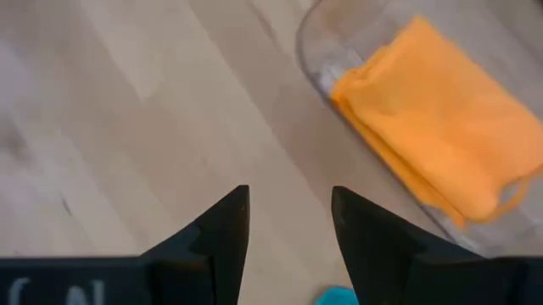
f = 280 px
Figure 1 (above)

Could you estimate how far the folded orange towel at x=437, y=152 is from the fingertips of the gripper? 159 millimeters
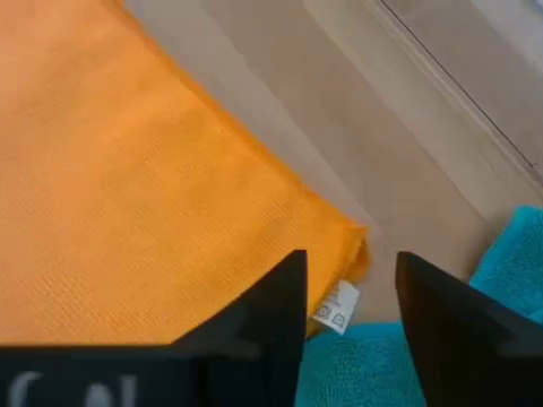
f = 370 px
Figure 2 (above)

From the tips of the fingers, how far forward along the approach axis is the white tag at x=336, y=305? 44 millimeters
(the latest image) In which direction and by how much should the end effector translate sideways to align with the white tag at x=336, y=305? 6 millimeters to the left
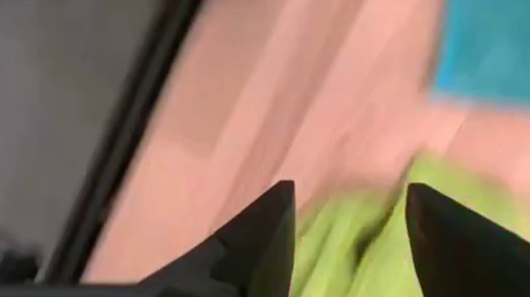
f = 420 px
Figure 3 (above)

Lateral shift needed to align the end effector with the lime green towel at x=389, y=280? 38 millimeters to the right
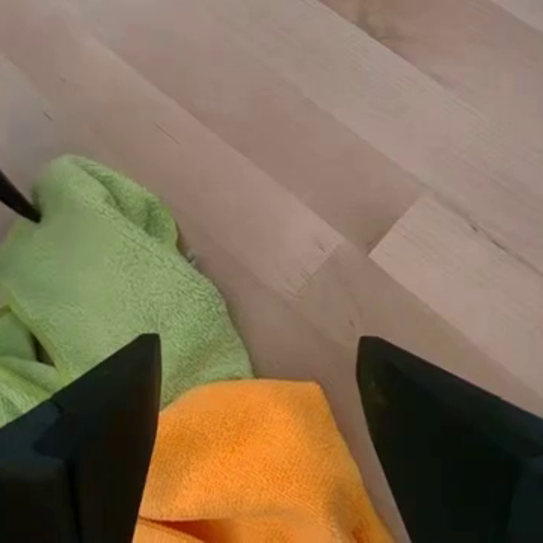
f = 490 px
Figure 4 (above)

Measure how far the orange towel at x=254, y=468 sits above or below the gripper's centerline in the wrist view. 115 millimeters down
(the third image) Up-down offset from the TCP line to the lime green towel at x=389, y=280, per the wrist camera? 127 millimeters down
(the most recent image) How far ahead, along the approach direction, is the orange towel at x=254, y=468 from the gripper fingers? 91 millimeters
